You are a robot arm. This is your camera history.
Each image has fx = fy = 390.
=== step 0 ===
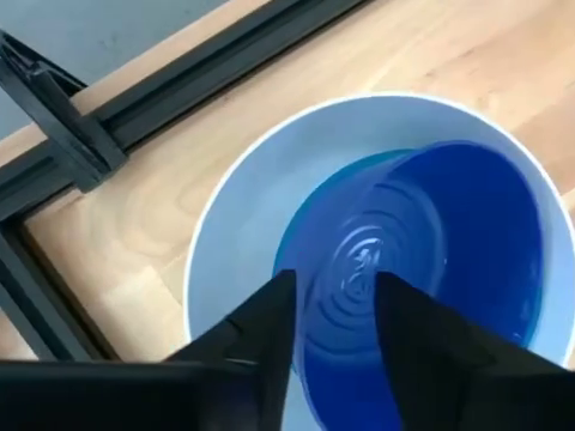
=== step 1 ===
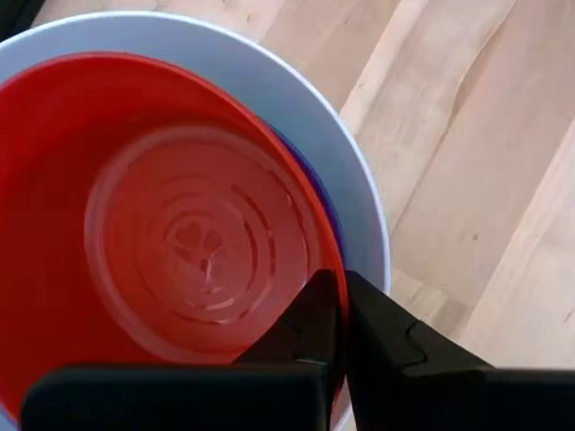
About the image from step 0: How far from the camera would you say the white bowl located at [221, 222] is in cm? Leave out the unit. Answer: 17.0
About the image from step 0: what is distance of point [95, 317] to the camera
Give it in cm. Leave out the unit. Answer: 19.9
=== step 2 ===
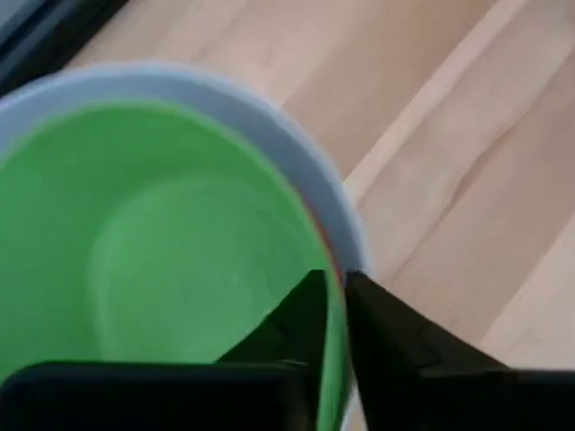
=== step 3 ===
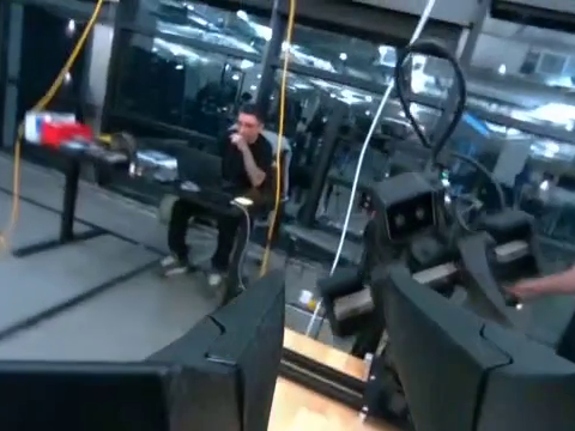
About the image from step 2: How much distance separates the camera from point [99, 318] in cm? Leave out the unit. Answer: 13.3
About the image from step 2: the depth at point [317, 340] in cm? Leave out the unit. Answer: 6.7
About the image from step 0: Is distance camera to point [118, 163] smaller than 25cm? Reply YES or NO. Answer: YES
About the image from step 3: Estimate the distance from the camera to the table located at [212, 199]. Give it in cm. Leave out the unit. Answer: 211.8
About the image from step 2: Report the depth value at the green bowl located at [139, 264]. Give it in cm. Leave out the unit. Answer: 13.3
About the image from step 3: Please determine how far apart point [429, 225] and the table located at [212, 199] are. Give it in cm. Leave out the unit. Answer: 188.1
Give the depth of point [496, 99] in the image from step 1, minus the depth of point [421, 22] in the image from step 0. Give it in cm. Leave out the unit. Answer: -3.2
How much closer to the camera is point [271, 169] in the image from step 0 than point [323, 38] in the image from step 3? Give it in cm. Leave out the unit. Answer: 284.5
